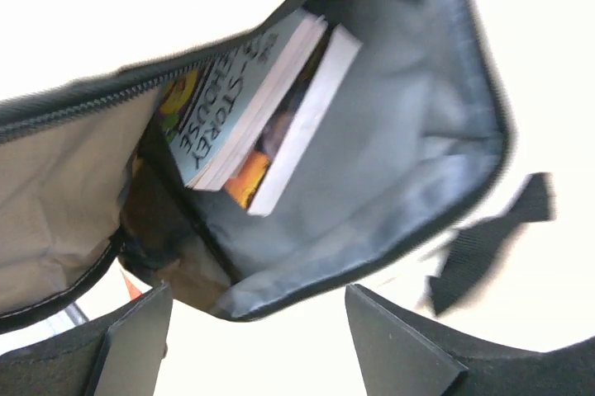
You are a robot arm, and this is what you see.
1. Is the black strap at 475,247 at a distance of less than 7 cm from the tips of the gripper fingers? Answer yes or no.
No.
2. how far to the bag at 47,194 from the fingertips
[cm] Digits only.
12
